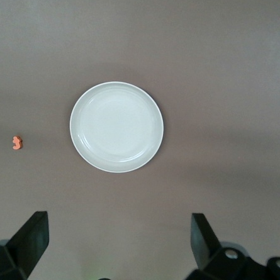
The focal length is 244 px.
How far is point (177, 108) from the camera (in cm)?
52.2
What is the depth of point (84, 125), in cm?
53.4
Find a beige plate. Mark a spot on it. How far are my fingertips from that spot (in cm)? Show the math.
Where the fingertips would meet: pixel (122, 218), depth ≈ 16.4 cm
Beige plate: pixel (116, 127), depth ≈ 53.5 cm
Ahead = object depth − fingertip depth = 53.5 − 16.4 = 37.1 cm
Right of the fingertips ≈ -3.6 cm
Down from the fingertips ≈ -6.4 cm
Distance = √(ahead² + right² + down²) = √(37.1² + (-3.6)² + (-6.4)²) = 37.8 cm
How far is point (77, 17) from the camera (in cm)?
48.8
